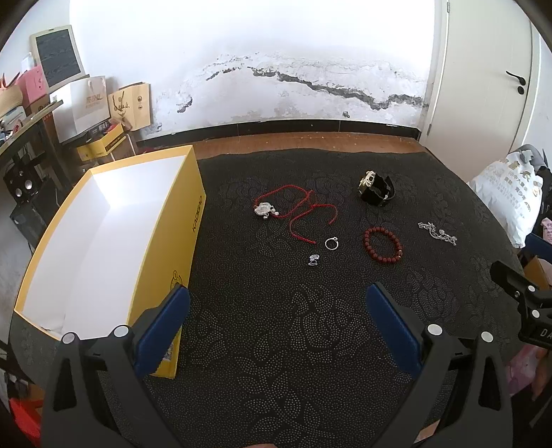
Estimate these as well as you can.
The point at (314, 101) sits 1404 millimeters from the camera.
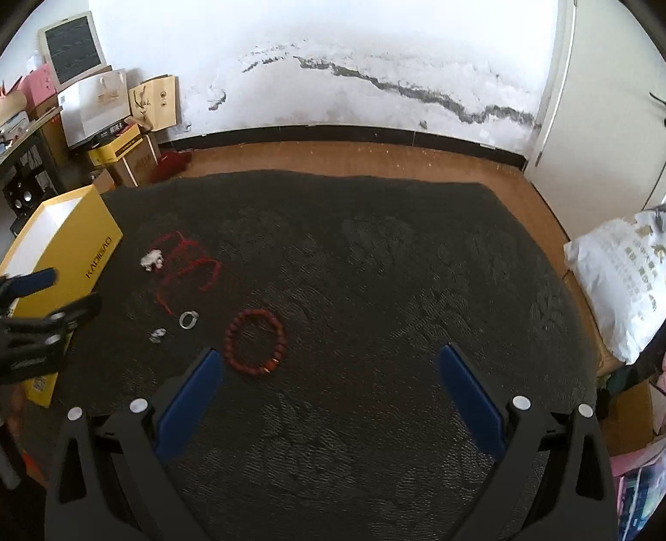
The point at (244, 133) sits 1408 millimeters from the camera.
